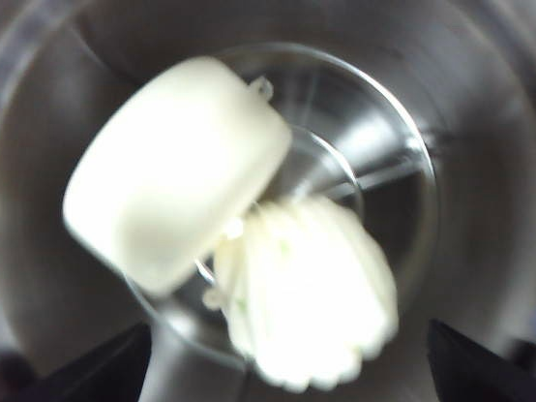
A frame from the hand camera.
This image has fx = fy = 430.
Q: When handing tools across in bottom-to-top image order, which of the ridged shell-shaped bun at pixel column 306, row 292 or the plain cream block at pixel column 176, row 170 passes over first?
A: the ridged shell-shaped bun
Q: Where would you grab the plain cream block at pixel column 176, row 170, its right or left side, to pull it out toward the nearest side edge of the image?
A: left
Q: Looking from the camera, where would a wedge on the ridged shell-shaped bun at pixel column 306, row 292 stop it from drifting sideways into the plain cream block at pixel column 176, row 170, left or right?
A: left
